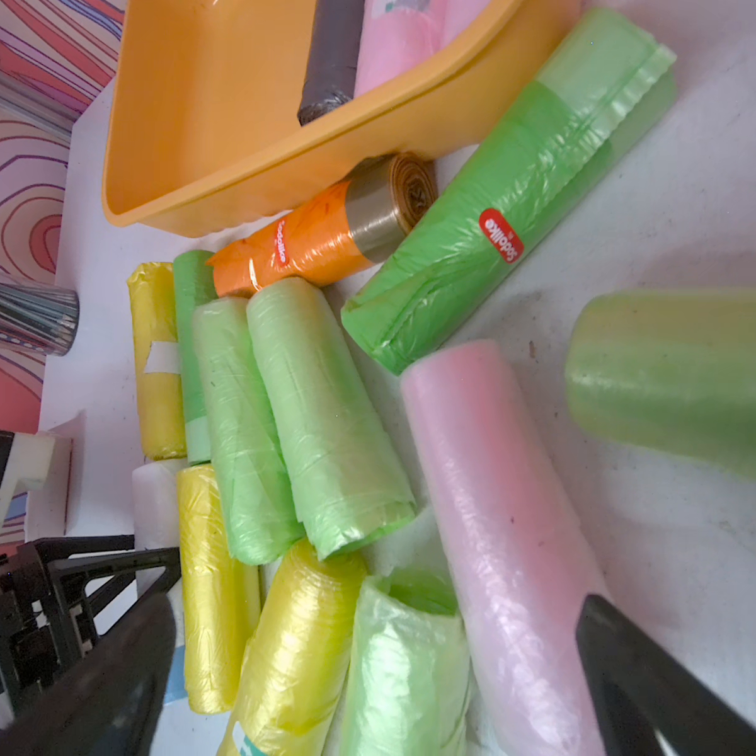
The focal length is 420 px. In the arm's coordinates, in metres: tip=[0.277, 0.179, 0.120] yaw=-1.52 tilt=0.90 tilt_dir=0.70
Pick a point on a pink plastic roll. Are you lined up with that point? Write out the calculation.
Pink plastic roll: pixel (519, 555)
Going straight down, the gripper lands at: (492, 569)
Offset right in the picture ≈ 0.008 m
Offset up in the picture ≈ 0.006 m
Picture right, in the arm's axes = (cos(yaw), sin(yaw)) = (cos(-1.52), sin(-1.52)) = (0.051, -0.999)
Picture up, in the arm's axes = (-sin(yaw), cos(yaw)) = (0.999, 0.051)
Move = offset right * picture right + offset up * picture up = 0.008 * (0.051, -0.999) + 0.006 * (0.999, 0.051) = (0.006, -0.008) m
New position = tip + move = (0.277, 0.179) + (0.006, -0.008) = (0.283, 0.171) m
Distance to move = sqrt(0.006^2 + (-0.008)^2) = 0.010 m
Lined up (within 0.02 m)? 0.010 < 0.02, so yes
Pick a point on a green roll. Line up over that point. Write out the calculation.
Green roll: pixel (599, 96)
Going straight down, the gripper lands at: (492, 569)
Offset right in the picture ≈ 0.048 m
Offset up in the picture ≈ 0.150 m
Picture right, in the arm's axes = (cos(yaw), sin(yaw)) = (cos(-1.52), sin(-1.52)) = (0.051, -0.999)
Picture up, in the arm's axes = (-sin(yaw), cos(yaw)) = (0.999, 0.051)
Move = offset right * picture right + offset up * picture up = 0.048 * (0.051, -0.999) + 0.150 * (0.999, 0.051) = (0.152, -0.040) m
New position = tip + move = (0.277, 0.179) + (0.152, -0.040) = (0.429, 0.139) m
Distance to move = sqrt(0.152^2 + (-0.040)^2) = 0.157 m
Lined up already (within 0.02 m)? 0.157 >= 0.02, so no
